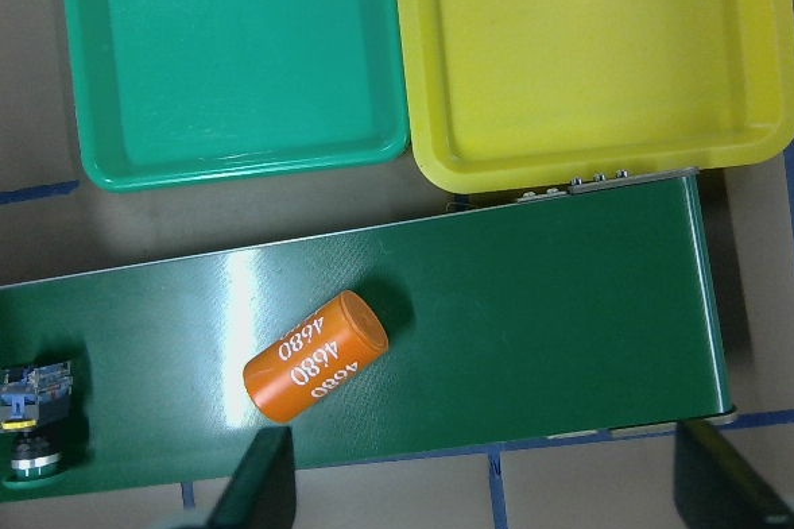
Q1. Moving forward 120 mm along where it's aimed, does the hand stay short of the plain orange cylinder?
A1. Yes.

Q2. What lateral correction lines the TCP up with the plain orange cylinder?
A2. 69 mm left.

